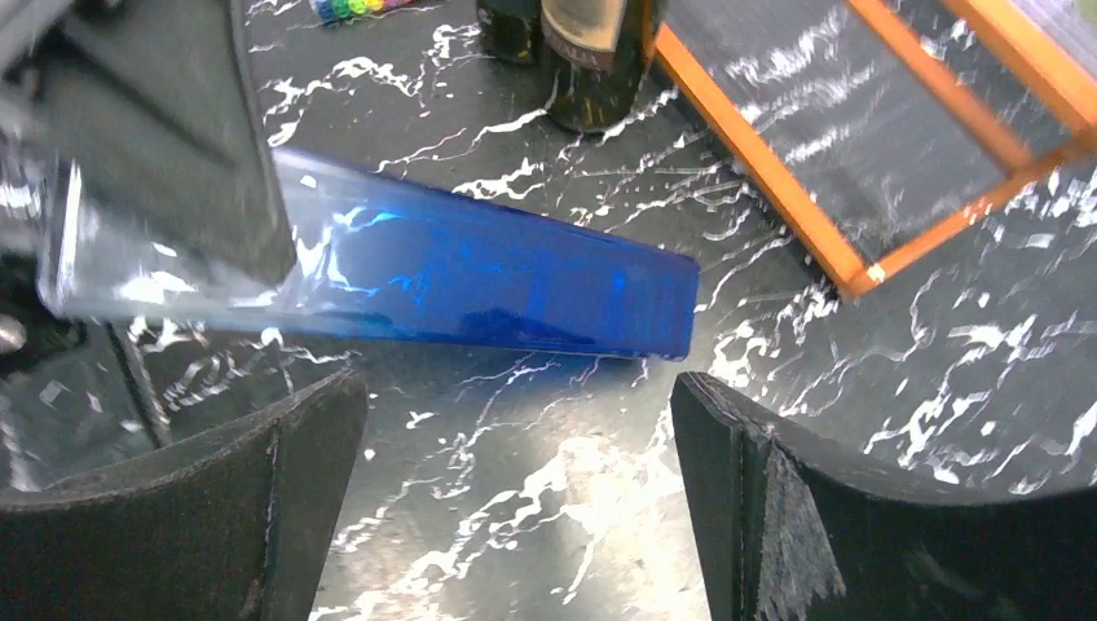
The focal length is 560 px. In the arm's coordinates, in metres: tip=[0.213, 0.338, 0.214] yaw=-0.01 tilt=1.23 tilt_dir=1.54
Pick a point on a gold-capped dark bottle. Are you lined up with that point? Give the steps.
Gold-capped dark bottle: pixel (599, 31)
Going straight down, the gripper lands at: (520, 461)
Error right in the picture ≈ 0.043 m
Error up in the picture ≈ 0.219 m
Picture right, in the arm's axes = (cos(yaw), sin(yaw)) = (cos(-0.01), sin(-0.01)) = (1.000, -0.010)
Picture up, in the arm's axes = (-sin(yaw), cos(yaw)) = (0.010, 1.000)
Move = error right × picture right + error up × picture up = 0.043 × (1.000, -0.010) + 0.219 × (0.010, 1.000) = (0.045, 0.219) m
Goal = tip + move = (0.213, 0.338) + (0.045, 0.219) = (0.258, 0.557) m
Distance to move = √(0.045² + 0.219²) = 0.224 m
Lined up (within 0.02 m)? 0.224 ≥ 0.02, so no
